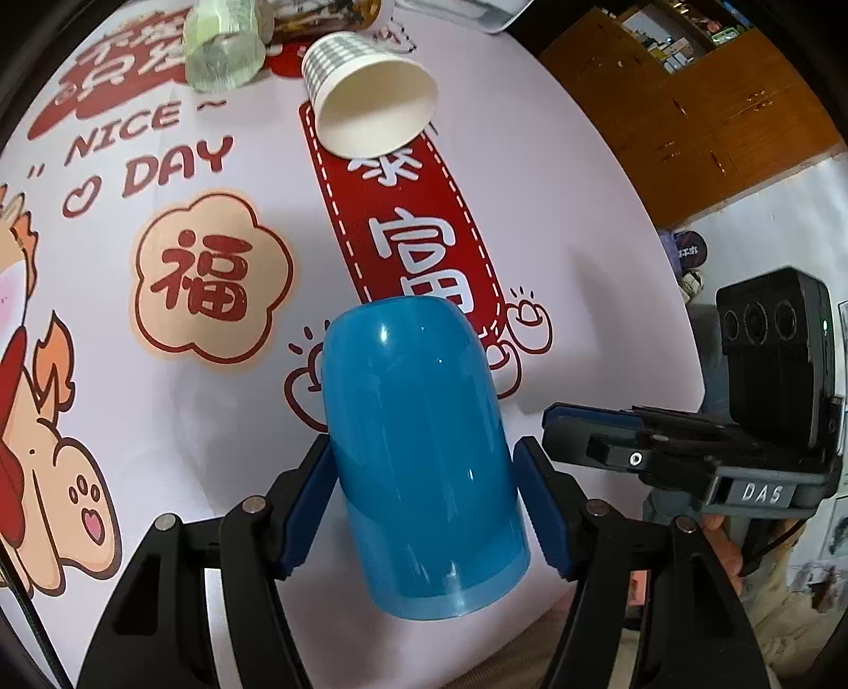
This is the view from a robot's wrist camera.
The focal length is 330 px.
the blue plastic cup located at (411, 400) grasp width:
5.7 centimetres
